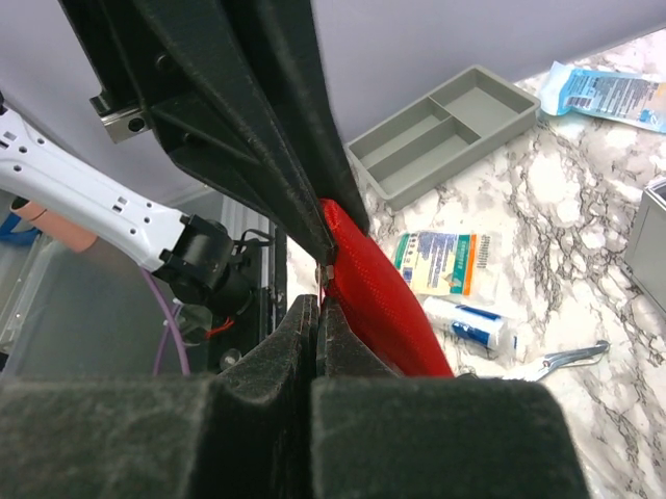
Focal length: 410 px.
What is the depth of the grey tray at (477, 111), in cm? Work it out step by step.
Real span ≈ 23.2 cm
Opposite edges: (370, 179), (515, 87)
Apparent span = √((515 − 370)² + (179 − 87)²) = 172 px
Depth = focal length × real span ÷ apparent span = 410 × 23.2 ÷ 172 = 55.3 cm
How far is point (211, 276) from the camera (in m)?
0.457
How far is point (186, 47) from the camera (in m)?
0.102
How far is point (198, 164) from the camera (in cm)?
15.0
